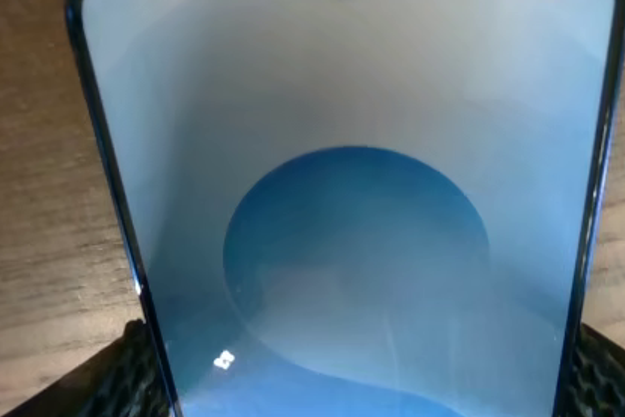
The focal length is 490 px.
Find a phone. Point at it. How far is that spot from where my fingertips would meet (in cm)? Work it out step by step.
Where the fingertips would meet: pixel (363, 352), depth: about 9.5 cm
Phone: pixel (353, 88), depth: about 6.8 cm
Forward = object depth - fingertip depth = 6.8 - 9.5 = -2.7 cm
Right of the fingertips: about -0.1 cm
Down from the fingertips: about -4.6 cm
Distance = sqrt(forward^2 + right^2 + down^2) = sqrt((-2.7)^2 + (-0.1)^2 + (-4.6)^2) = 5.3 cm
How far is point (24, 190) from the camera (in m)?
0.084
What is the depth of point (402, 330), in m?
0.083
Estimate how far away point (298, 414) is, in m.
0.090
